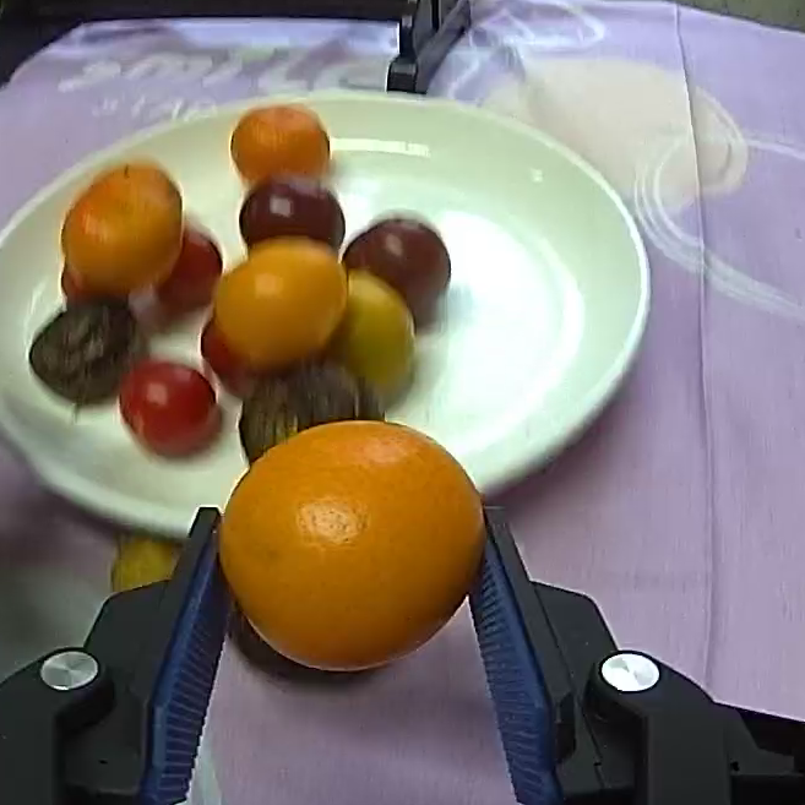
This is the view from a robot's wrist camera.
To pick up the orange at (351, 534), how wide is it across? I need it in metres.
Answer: 0.04
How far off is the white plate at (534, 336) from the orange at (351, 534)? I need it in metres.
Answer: 0.18
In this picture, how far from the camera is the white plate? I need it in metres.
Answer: 0.27
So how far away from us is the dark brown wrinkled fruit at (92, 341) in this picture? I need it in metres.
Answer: 0.25
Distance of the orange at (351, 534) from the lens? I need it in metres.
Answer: 0.10
